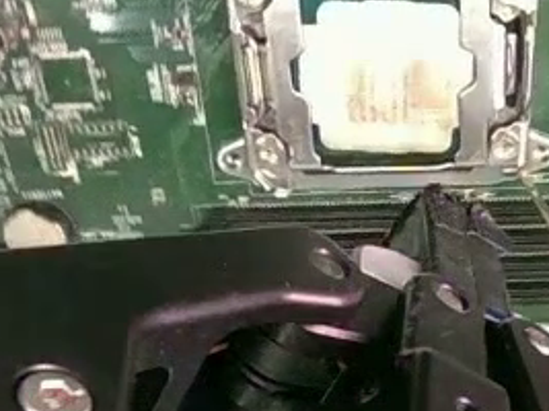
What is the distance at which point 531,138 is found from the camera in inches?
9.30

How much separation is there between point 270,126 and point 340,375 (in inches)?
5.65

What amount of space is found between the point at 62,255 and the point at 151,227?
7.18 inches

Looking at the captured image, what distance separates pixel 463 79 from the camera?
226 mm

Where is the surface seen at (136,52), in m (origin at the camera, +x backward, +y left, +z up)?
(-0.244, 0.038, 0.043)

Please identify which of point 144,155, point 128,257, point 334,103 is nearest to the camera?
point 128,257

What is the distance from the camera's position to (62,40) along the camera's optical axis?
246mm

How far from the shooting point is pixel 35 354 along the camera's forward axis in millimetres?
75

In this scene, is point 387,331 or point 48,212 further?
point 48,212

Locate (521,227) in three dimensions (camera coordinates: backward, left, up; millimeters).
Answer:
(-251, -78, -7)

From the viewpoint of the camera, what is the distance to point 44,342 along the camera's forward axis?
76 mm

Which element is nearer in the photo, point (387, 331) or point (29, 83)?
point (387, 331)

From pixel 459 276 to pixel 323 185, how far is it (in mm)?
127

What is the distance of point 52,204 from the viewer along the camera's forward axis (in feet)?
0.890

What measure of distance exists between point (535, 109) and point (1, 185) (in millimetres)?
166

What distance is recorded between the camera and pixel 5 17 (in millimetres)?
245

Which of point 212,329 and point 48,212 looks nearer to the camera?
point 212,329

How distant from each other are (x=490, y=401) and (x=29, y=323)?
0.051 meters

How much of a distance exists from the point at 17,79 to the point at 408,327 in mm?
181

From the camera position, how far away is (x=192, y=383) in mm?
106

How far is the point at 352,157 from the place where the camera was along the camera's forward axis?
244 millimetres

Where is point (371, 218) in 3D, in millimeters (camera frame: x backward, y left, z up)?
(-255, -31, -4)

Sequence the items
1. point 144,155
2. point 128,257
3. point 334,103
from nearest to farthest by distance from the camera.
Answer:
point 128,257, point 334,103, point 144,155
